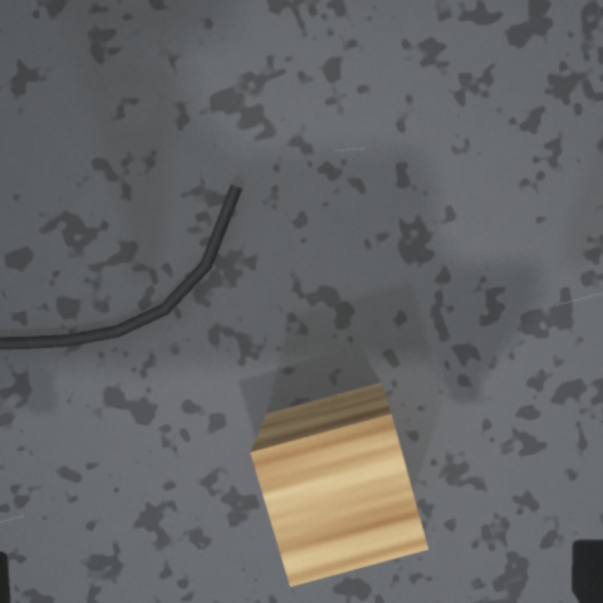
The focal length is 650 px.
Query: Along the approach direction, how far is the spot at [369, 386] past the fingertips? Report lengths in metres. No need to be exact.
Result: 0.06 m
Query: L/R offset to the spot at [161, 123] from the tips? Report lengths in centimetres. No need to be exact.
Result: left: 4 cm
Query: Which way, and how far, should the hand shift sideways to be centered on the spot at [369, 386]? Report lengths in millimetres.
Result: right: 16 mm
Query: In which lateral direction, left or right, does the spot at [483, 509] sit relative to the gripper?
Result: right
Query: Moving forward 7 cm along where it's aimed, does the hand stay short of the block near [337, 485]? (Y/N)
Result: N
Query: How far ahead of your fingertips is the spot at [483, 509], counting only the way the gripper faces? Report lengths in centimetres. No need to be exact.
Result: 6 cm
